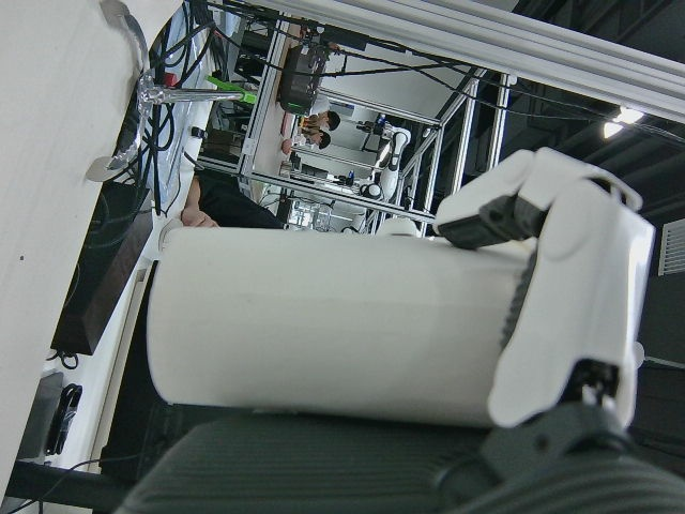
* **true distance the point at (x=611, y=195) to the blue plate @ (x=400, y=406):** not in the image
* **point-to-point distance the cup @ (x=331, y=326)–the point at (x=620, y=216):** 60mm
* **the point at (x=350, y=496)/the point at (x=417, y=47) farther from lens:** the point at (x=417, y=47)
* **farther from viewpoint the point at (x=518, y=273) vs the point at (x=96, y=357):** the point at (x=96, y=357)
